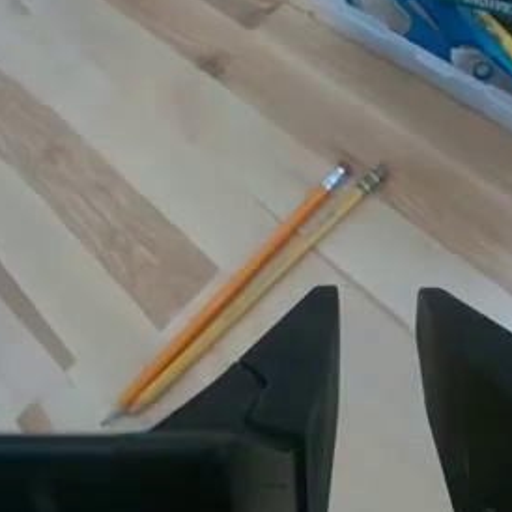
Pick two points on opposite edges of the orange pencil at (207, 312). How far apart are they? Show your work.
Real span ≈ 19.0 cm
Edges: (103, 423), (345, 168)
Apparent span = sqrt((345 - 103)^2 + (423 - 168)^2) = 352 px
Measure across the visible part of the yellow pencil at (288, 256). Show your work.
Real span ≈ 19.1 cm
Edges: (128, 412), (382, 166)
Apparent span = sqrt((382 - 128)^2 + (412 - 166)^2) = 354 px
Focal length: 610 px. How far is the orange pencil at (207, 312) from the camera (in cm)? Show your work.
Distance = focal length * real span / apparent span = 610 * 19.0 / 352 = 32.9 cm
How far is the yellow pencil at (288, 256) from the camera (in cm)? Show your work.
Distance = focal length * real span / apparent span = 610 * 19.1 / 354 = 32.9 cm
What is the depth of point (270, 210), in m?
0.352
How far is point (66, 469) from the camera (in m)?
0.035
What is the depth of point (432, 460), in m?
0.274
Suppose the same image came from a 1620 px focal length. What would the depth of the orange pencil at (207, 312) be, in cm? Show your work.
Distance = focal length * real span / apparent span = 1620 * 19.0 / 352 = 87.4 cm
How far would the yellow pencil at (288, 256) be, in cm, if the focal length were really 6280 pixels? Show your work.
Distance = focal length * real span / apparent span = 6280 * 19.1 / 354 = 338.8 cm
